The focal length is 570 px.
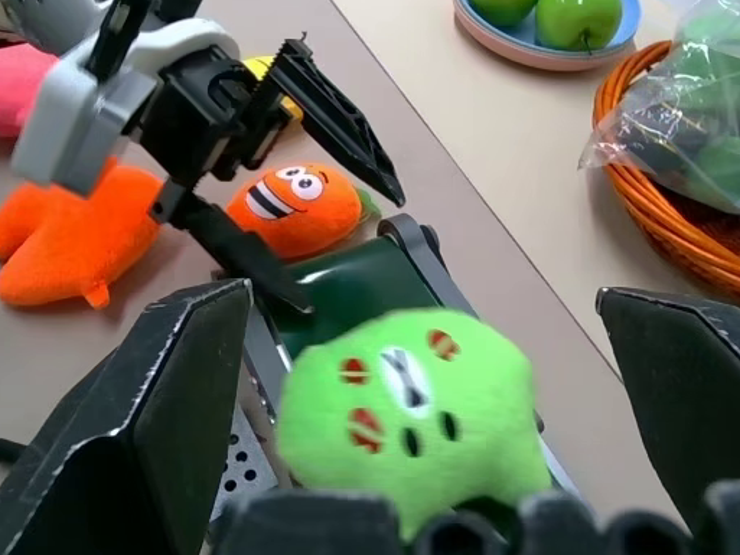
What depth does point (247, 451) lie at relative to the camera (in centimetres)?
26.8

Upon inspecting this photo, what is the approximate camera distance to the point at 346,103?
0.758 feet

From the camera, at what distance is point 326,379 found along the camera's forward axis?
207 mm

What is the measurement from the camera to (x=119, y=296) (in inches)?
13.22

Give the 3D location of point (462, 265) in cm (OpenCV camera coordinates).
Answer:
(6.2, -0.8, 38.5)

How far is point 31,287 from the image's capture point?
311 millimetres

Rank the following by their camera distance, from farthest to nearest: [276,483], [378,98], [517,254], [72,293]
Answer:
[378,98] > [517,254] > [72,293] > [276,483]

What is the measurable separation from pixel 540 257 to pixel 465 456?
235 millimetres

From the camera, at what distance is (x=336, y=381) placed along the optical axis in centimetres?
20.5

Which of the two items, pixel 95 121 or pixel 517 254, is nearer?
pixel 95 121

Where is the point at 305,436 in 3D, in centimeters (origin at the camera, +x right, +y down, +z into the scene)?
(-2.2, 5.4, 19.8)

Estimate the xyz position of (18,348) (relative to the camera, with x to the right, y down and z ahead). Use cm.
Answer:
(-18.9, 3.8, 31.1)

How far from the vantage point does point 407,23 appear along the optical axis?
0.555 m

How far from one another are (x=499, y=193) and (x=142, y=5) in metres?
0.299

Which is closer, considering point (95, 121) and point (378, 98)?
point (95, 121)

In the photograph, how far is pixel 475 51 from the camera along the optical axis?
0.539 m

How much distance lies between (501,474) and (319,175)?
22.0 cm

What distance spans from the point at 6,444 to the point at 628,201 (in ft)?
1.236

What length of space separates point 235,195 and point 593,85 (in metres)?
0.362

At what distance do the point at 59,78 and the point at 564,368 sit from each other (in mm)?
296

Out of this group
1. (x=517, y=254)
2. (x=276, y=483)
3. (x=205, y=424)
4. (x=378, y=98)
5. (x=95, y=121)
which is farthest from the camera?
(x=378, y=98)

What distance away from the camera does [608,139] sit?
368 mm

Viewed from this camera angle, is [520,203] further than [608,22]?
No
